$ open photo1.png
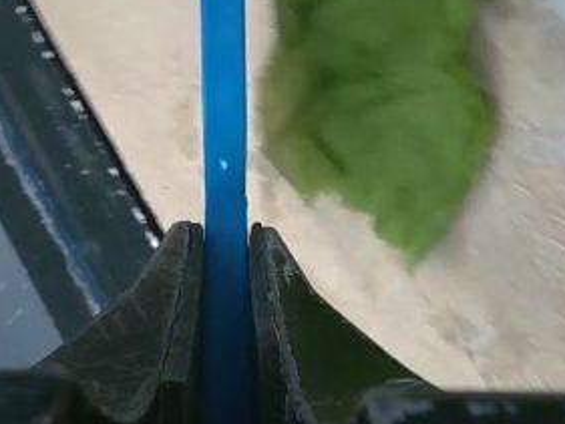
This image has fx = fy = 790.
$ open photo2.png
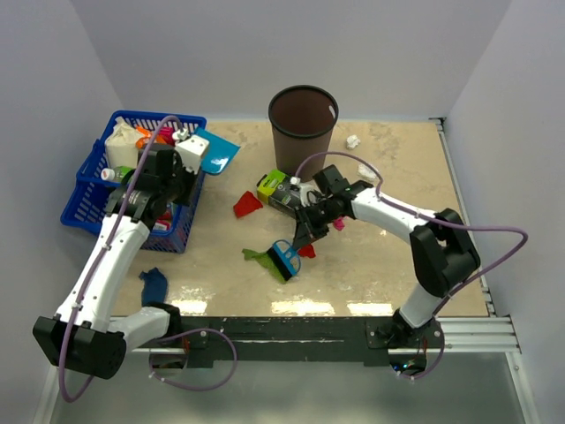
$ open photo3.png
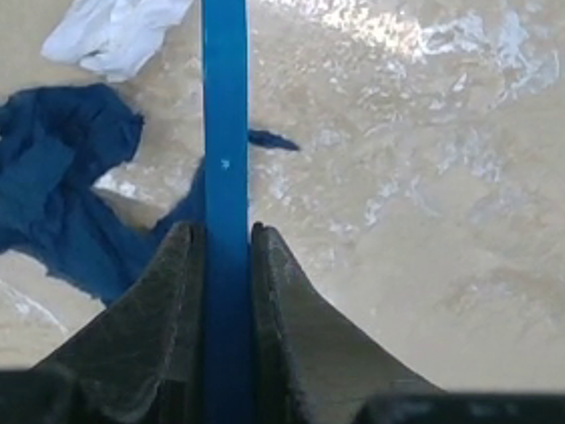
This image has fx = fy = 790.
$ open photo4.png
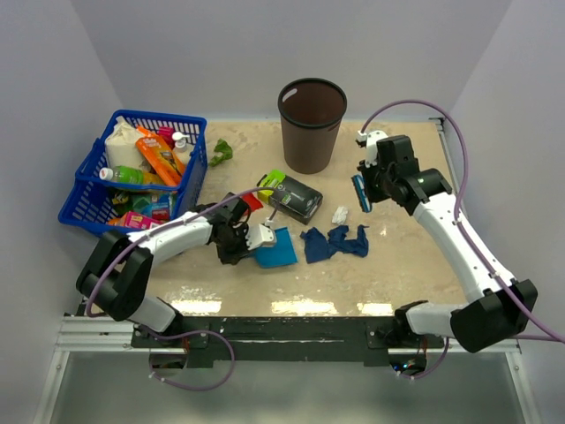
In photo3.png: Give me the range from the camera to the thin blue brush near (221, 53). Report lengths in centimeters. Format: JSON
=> {"value_cm": 13.0}
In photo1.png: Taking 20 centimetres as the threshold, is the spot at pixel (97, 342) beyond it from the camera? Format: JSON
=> {"value": false}
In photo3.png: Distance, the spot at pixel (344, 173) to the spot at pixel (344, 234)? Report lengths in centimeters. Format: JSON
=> {"value_cm": 2.8}
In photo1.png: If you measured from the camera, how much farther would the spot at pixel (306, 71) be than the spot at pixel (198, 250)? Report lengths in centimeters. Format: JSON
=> {"value_cm": 10.2}
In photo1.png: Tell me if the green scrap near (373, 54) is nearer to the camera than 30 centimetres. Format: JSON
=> {"value": true}
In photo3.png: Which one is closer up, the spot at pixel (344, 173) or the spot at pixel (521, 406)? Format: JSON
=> {"value": "spot at pixel (521, 406)"}
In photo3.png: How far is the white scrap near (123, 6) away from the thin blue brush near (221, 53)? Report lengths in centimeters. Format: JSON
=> {"value_cm": 19.8}
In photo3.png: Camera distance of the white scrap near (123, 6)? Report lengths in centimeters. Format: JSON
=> {"value_cm": 31.2}
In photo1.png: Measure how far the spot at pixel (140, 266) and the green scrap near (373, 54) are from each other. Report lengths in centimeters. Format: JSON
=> {"value_cm": 16.4}
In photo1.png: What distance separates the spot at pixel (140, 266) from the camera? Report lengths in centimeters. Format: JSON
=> {"value_cm": 33.9}
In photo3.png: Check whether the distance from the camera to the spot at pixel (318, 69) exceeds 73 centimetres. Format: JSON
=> {"value": false}
